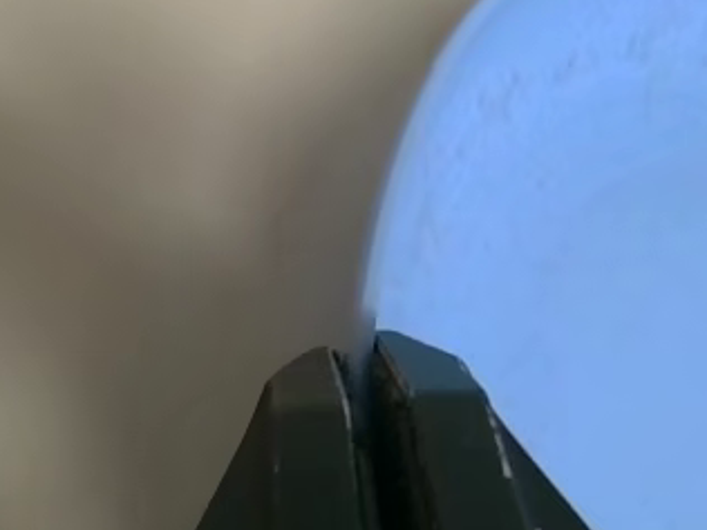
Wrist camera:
Pixel <607, 65>: more than 0.07 meters from the lens or not? Return a boolean.
True

Is the camera closer to pixel <533, 325> than to pixel <330, 526>? Return a boolean.
False

I'm checking: pixel <547, 57> further than 0.3 meters from the camera? Return a boolean.
False

Determine whether pixel <585, 338> is positioned at a distance of less than 0.3 meters from the camera. Return a boolean.
True

Does pixel <236, 177> lie beyond 0.11 meters of the camera? Return a boolean.
True

Give me the range from the camera to pixel <448, 401>. A rough figure will do. Tell me briefly.
It's roughly 0.08 meters from the lens.

need distance pixel <330, 526> to pixel <236, 177>
A rough figure will do. Tell me briefly.
Around 0.09 meters, point to point.

